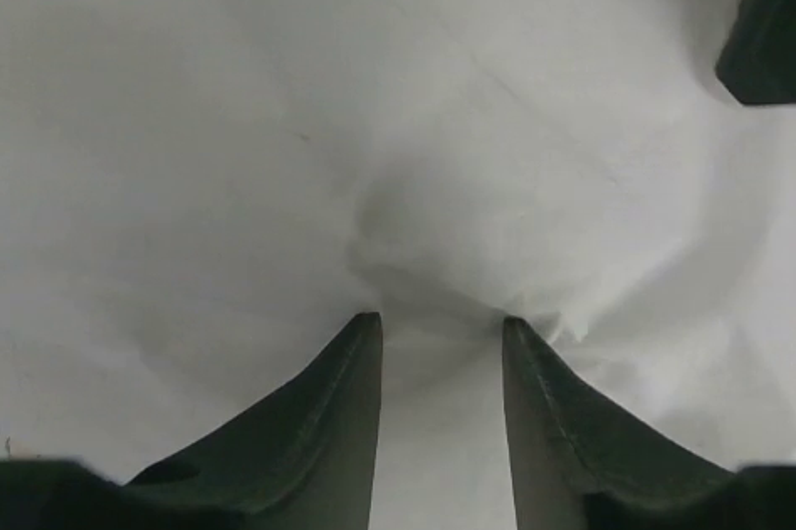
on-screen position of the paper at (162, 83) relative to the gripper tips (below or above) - above
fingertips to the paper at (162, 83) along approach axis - 36 millimeters
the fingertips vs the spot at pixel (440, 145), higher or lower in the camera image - lower
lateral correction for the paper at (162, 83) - left: 58 millimeters
